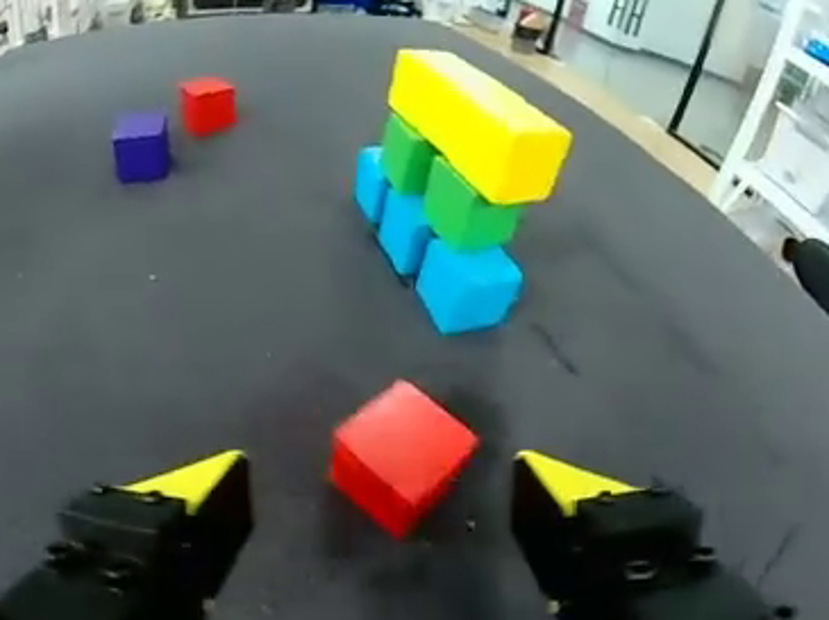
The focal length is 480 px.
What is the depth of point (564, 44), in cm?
382.6
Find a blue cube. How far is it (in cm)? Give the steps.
Location: (466, 287)
Endpoints: (419, 282), (516, 297)
Size in pixels = sqrt((516 - 419)^2 + (297 - 282)^2) = 98 px
Actual size ≈ 4.1 cm
Distance from the camera = focal length * actual size / size in pixels = 480 * 4.1 / 98 = 20.1 cm
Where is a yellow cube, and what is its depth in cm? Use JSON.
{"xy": [503, 144], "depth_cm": 15.8}
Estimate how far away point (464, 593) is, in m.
0.123
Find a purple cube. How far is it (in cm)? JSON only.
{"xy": [139, 139], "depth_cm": 22.9}
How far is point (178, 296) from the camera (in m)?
0.189
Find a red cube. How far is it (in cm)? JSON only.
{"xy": [400, 450], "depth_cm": 12.5}
